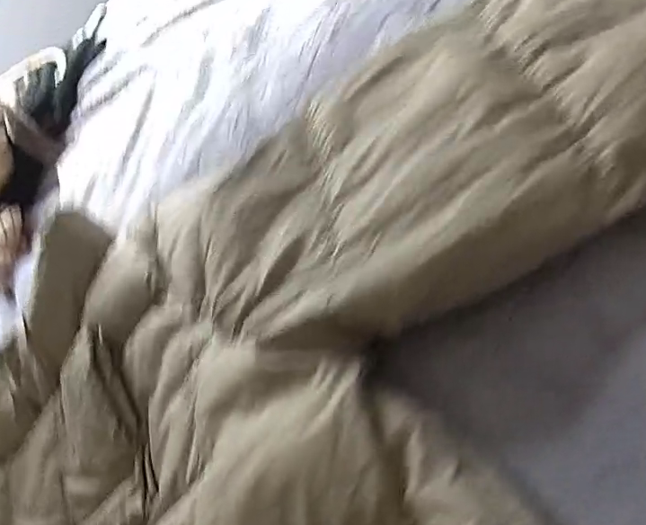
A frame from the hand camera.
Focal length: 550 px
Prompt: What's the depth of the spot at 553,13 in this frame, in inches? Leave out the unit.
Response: 7.2

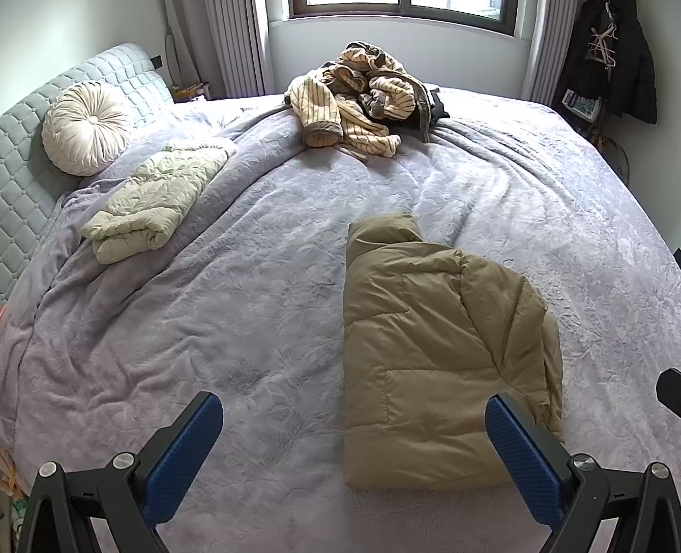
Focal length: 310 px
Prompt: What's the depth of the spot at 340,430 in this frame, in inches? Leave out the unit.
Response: 14.0

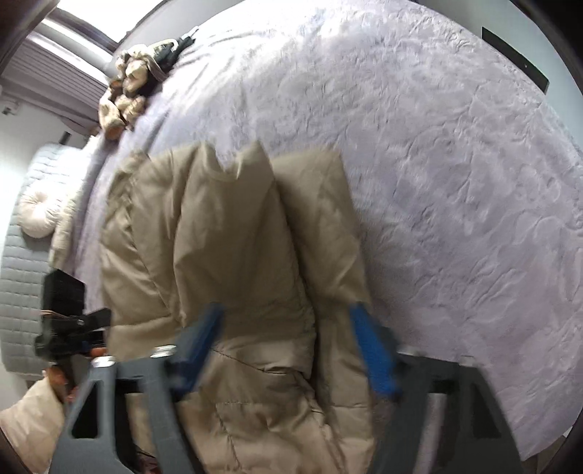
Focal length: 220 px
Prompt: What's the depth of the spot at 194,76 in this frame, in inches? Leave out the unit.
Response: 16.4

